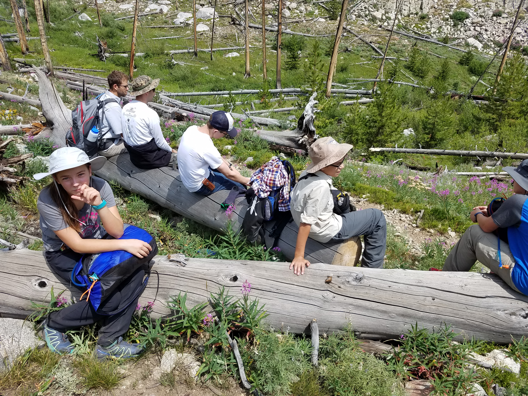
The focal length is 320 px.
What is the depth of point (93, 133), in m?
5.129
